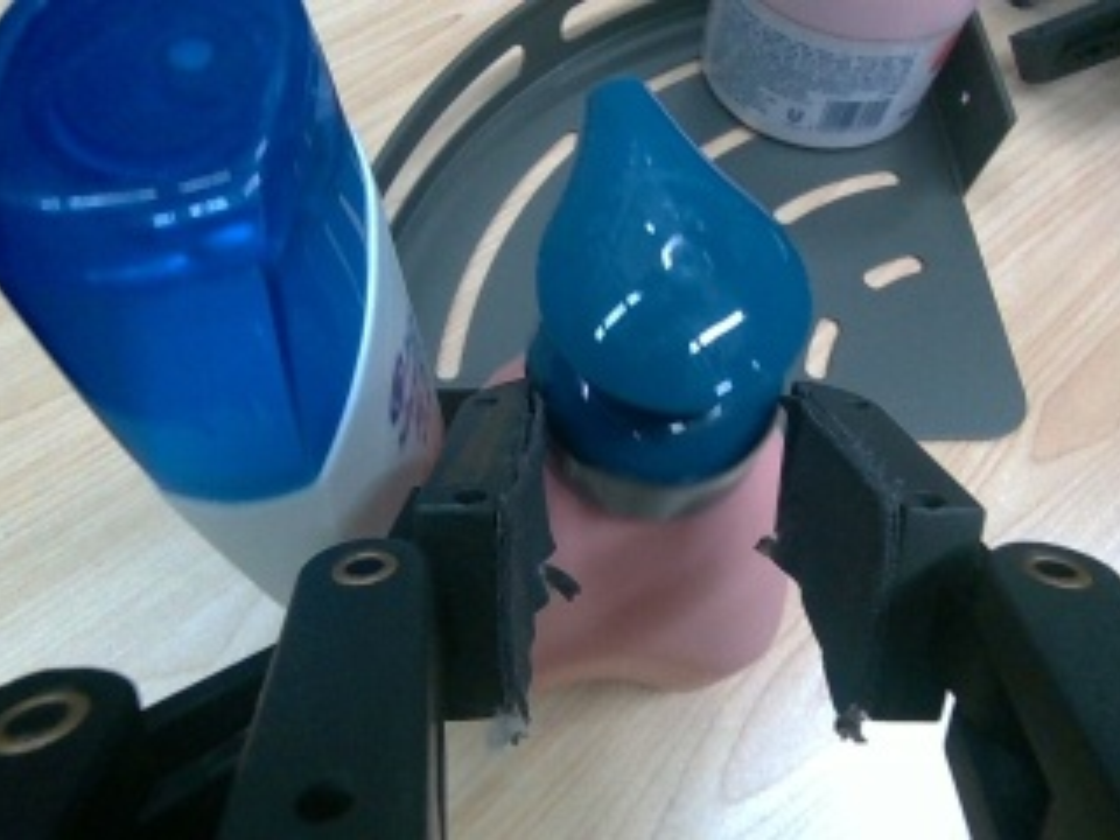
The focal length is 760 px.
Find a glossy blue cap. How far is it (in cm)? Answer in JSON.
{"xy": [673, 292], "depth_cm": 8.5}
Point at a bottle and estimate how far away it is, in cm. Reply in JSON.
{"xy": [820, 64], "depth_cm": 26.1}
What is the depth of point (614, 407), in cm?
9.5
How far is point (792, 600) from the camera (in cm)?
22.0
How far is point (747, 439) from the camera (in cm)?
10.1
